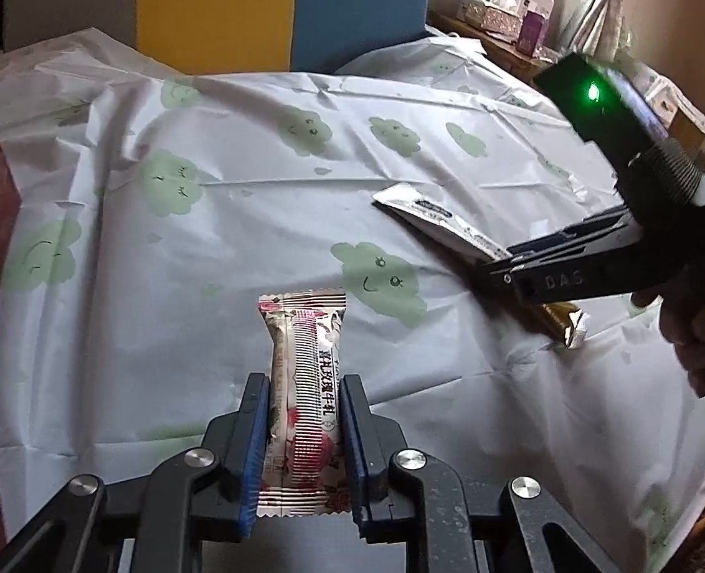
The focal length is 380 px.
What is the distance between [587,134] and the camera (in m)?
0.13

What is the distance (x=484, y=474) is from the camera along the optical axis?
0.15 metres

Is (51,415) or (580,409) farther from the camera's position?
(580,409)

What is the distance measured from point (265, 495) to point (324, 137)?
0.29 m

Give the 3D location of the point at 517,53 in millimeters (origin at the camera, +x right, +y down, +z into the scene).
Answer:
(490, -643, 862)

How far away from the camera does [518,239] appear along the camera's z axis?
0.937ft

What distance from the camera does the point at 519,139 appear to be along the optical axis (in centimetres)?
43.4

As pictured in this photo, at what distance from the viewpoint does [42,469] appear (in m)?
0.11

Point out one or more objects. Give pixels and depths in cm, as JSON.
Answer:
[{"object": "floral candy packet", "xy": [302, 403], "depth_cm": 10.9}]

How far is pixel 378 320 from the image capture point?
20.0cm

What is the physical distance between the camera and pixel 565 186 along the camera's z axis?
384mm

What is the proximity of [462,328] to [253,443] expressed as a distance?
0.15 meters

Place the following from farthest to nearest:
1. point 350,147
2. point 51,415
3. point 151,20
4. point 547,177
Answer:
point 151,20 → point 547,177 → point 350,147 → point 51,415

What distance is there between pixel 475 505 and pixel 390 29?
1055 millimetres

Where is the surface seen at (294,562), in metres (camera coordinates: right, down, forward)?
(-0.018, 0.103, 0.115)

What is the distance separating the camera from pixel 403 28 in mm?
847

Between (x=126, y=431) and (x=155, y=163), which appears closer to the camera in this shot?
(x=126, y=431)

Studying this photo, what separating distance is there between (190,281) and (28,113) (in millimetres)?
332
